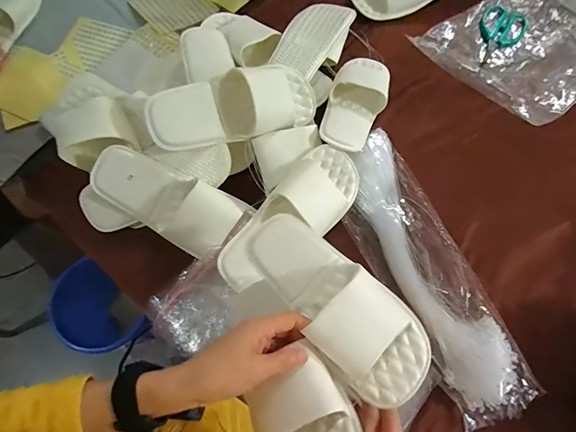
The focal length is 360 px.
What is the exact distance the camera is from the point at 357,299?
1.190 feet

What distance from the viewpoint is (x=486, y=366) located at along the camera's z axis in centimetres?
48.6

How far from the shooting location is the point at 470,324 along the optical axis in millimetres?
517

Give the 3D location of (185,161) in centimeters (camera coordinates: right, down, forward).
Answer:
(-16.0, -8.4, 56.5)

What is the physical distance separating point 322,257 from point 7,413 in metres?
0.321

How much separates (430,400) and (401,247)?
0.735ft

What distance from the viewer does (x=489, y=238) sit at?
0.588 m

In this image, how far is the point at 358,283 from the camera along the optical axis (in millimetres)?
368

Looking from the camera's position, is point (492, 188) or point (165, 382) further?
point (492, 188)

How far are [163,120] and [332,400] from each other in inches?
17.17

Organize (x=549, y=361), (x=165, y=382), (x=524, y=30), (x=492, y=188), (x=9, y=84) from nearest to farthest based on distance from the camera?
1. (x=165, y=382)
2. (x=549, y=361)
3. (x=492, y=188)
4. (x=524, y=30)
5. (x=9, y=84)

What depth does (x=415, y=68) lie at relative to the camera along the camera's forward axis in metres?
0.678

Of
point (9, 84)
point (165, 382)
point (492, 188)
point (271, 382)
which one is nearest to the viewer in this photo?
point (165, 382)

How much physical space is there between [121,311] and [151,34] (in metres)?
0.817

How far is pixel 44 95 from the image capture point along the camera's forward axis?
2.657ft

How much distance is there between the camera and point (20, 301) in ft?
3.826

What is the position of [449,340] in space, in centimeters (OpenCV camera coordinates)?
(23.4, 18.1, 51.2)

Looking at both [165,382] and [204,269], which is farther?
[204,269]

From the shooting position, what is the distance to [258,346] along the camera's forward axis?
0.340 meters

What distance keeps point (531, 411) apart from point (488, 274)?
20.1cm

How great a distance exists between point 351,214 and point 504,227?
257mm

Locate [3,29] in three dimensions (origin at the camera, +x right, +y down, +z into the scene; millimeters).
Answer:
(-684, -448, 886)
